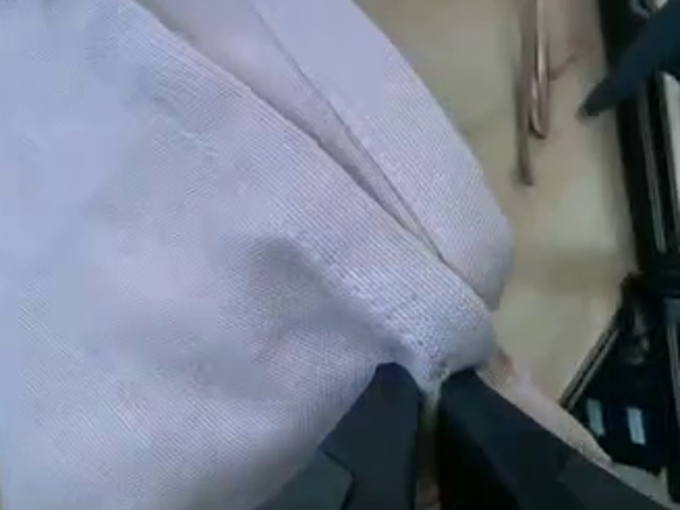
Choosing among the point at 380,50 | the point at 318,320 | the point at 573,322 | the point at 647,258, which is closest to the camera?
the point at 318,320

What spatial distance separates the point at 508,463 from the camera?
0.070 m

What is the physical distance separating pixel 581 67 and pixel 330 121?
438 millimetres

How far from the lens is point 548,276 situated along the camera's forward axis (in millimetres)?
475

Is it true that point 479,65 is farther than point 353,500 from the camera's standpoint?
Yes

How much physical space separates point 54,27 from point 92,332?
0.064 meters

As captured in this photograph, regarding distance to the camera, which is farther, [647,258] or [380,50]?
[647,258]

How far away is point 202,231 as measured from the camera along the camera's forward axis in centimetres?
12.1

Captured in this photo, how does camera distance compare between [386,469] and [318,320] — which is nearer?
[386,469]

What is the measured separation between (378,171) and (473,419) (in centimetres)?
4.7

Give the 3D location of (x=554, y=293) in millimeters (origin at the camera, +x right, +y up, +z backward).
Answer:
(157, -28, -486)

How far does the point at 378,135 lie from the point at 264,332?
1.52 inches

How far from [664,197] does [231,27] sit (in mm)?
563

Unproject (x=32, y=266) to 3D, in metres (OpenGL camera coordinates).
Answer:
(-0.064, -0.002, -0.142)

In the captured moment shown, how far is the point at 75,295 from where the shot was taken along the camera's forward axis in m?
0.134

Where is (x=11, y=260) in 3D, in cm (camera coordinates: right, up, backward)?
(-7.0, -0.1, -14.4)

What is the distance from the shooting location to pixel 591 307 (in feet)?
1.762

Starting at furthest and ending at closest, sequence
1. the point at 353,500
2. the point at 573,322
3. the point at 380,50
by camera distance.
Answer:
the point at 573,322, the point at 380,50, the point at 353,500

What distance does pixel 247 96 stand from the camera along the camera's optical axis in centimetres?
12.2

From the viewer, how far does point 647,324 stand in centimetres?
62.9

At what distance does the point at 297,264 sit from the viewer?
0.356 feet

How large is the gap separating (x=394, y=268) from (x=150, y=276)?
49 mm

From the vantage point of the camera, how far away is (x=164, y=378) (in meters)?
0.120
